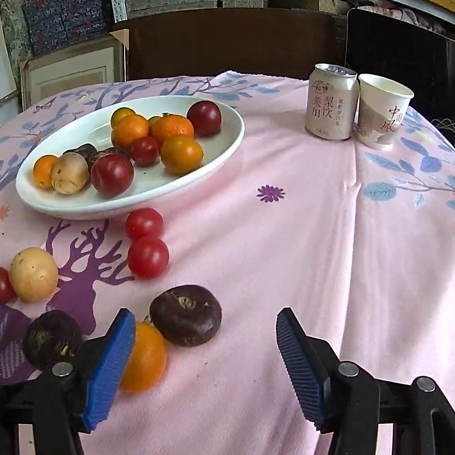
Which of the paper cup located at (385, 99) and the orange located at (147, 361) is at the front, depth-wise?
The orange is closer.
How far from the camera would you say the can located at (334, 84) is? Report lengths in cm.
26.4 cm.
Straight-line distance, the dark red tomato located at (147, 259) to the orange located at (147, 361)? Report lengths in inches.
Straight line: 2.9 in.
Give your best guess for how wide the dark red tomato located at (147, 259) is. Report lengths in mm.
It's about 29 mm across.
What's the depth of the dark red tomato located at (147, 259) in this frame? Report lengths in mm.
185 mm.
